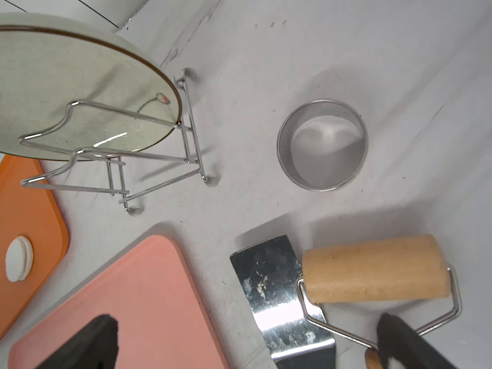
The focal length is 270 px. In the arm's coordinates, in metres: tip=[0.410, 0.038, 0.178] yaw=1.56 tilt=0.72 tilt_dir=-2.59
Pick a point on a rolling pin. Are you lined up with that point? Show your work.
Rolling pin: pixel (398, 269)
Spot straight below the gripper: (320, 270)
Gap right in the image ≈ 0.053 m
Gap up in the image ≈ 0.007 m
Image right, in the arm's axes = (cos(yaw), sin(yaw)) = (cos(1.56), sin(1.56)) = (0.011, 1.000)
Image up, in the arm's axes = (-sin(yaw), cos(yaw)) = (-1.000, 0.011)
Move = gap right * image right + gap up * image up = 0.053 * (0.011, 1.000) + 0.007 * (-1.000, 0.011) = (-0.006, 0.053) m
Goal = tip + move = (0.410, 0.038) + (-0.006, 0.053) = (0.404, 0.091) m
Length of the move = sqrt((-0.006)^2 + 0.053^2) = 0.053 m
Lined up (within 0.02 m)? 0.053 >= 0.02, so no
